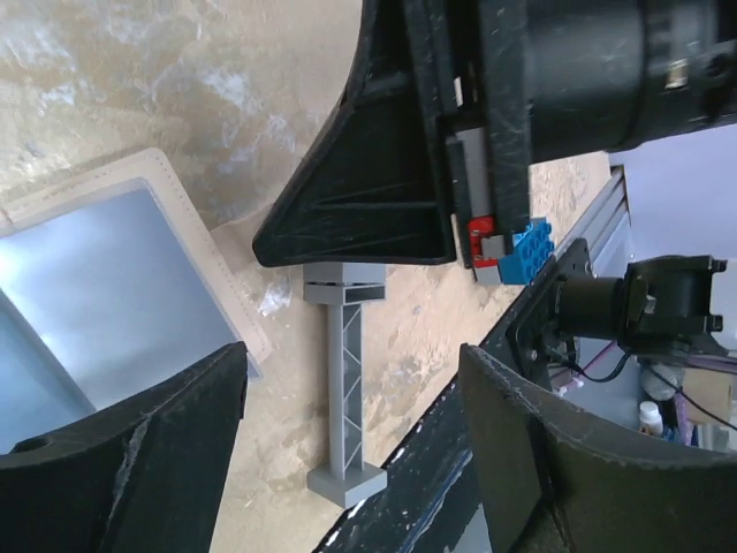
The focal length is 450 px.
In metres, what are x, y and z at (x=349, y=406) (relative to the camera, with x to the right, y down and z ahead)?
(-0.014, 0.069, 0.246)

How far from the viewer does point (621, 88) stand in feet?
0.396

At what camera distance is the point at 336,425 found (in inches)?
9.53

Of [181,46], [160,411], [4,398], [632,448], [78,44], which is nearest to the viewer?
[632,448]

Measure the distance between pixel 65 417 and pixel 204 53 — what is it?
15.8 centimetres

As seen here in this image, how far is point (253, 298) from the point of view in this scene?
220 mm

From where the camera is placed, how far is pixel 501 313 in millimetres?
407

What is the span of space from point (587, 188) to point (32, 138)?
570mm

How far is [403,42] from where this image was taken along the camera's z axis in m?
0.122

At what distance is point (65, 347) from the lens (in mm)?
153

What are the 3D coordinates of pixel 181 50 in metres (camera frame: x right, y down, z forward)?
(-0.083, -0.099, 0.190)

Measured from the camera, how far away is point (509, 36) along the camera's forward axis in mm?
105

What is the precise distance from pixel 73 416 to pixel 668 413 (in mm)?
839

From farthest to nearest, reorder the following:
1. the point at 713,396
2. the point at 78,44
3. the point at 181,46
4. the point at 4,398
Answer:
the point at 713,396 > the point at 181,46 > the point at 78,44 > the point at 4,398

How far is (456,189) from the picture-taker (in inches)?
5.27

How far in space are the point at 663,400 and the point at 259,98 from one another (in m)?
0.784

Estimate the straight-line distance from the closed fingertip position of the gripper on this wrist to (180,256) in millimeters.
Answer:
81

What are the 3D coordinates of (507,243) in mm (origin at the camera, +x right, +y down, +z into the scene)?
(42, -12, 142)

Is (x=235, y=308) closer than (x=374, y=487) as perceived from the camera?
Yes

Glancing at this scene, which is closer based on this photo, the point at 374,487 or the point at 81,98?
the point at 81,98

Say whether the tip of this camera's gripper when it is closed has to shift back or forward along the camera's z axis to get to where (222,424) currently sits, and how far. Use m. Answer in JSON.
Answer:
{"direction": "back", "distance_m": 0.025}

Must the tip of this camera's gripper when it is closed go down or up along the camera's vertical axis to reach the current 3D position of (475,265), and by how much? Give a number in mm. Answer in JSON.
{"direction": "up", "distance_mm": 29}

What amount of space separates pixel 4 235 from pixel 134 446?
0.117 meters

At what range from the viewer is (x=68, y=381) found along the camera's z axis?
154 mm

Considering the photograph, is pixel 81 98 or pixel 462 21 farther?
pixel 81 98

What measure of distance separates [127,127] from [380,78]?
11.1 centimetres

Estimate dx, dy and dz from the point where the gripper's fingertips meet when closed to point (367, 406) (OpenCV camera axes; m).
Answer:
(0.003, 0.055, 0.134)
